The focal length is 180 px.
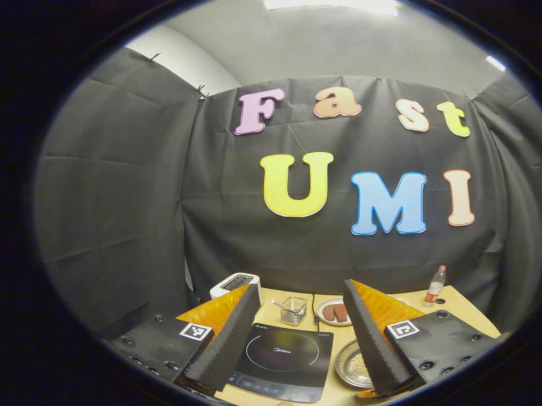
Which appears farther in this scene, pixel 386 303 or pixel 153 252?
pixel 153 252

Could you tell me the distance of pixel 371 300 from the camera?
0.095 m

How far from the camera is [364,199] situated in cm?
71.3

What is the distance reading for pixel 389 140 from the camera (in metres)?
0.665

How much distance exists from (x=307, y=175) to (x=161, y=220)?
77.1 centimetres

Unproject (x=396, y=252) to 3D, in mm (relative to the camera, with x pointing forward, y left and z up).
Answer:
(660, -570, -263)

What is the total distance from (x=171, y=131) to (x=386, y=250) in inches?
53.16

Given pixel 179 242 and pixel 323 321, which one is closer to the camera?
pixel 323 321

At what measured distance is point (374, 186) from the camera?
2.272 ft

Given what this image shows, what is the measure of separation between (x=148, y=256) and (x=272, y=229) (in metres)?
0.643

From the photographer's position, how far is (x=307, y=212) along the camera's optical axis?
0.796 meters

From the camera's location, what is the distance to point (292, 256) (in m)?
0.840

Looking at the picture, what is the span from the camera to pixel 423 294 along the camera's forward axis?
55.4 centimetres

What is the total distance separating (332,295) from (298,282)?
194 millimetres

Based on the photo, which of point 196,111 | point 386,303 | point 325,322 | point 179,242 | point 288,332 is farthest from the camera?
point 196,111

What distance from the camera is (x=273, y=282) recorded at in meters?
0.888

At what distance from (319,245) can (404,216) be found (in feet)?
1.403

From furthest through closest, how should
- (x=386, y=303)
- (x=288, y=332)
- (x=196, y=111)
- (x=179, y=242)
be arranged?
(x=196, y=111)
(x=179, y=242)
(x=288, y=332)
(x=386, y=303)

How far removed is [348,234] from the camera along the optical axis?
741mm

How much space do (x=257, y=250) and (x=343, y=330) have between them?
599 millimetres

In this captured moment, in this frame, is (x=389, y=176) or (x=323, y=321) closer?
(x=323, y=321)

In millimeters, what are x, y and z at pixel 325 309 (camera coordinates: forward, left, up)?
(625, -216, -526)

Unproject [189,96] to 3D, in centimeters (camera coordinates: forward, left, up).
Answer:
(96.8, 60.5, 84.2)
